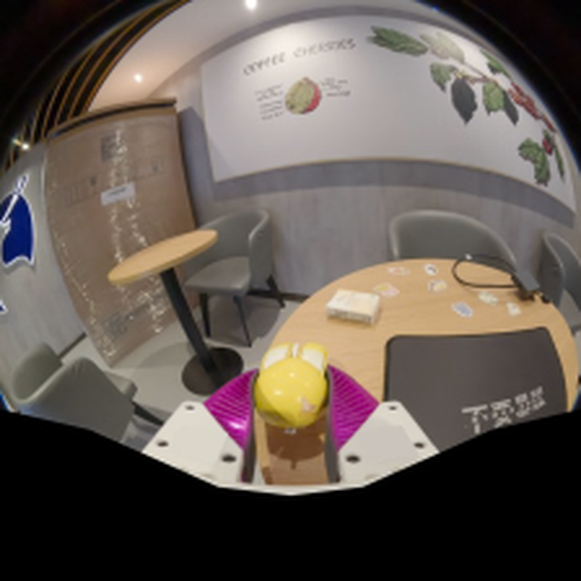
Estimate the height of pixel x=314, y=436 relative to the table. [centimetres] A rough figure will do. 0
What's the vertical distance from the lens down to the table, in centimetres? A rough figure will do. 19
